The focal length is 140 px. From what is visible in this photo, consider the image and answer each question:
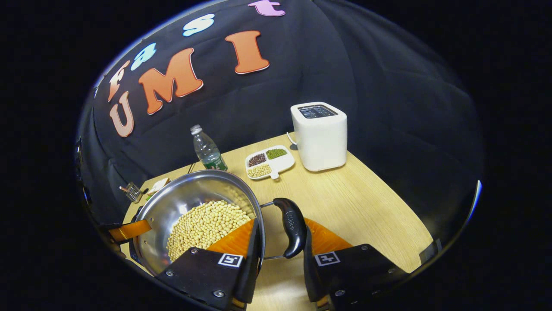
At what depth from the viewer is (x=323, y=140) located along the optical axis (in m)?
0.308

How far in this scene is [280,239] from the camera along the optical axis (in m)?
0.220

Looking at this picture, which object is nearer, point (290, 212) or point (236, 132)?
point (290, 212)

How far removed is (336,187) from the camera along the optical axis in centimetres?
30.1

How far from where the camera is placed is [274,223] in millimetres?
257

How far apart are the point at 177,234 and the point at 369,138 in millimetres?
923

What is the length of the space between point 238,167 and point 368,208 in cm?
43.3

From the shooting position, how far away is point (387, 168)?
1.967ft

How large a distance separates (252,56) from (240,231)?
0.745 m

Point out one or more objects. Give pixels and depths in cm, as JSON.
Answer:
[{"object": "toaster", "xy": [320, 134], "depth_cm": 30.2}]

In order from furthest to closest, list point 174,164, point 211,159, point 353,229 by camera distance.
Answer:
point 174,164 > point 211,159 > point 353,229

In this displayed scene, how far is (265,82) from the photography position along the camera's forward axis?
58.3 centimetres

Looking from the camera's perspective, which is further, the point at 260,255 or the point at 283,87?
the point at 283,87

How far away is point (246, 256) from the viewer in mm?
69

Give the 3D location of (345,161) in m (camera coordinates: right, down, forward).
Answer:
(0.188, 0.008, 0.345)

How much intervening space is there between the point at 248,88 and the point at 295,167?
19.19 inches

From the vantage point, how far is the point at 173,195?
21.8 centimetres

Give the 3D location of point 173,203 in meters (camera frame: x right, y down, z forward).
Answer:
(-0.213, 0.104, 0.214)
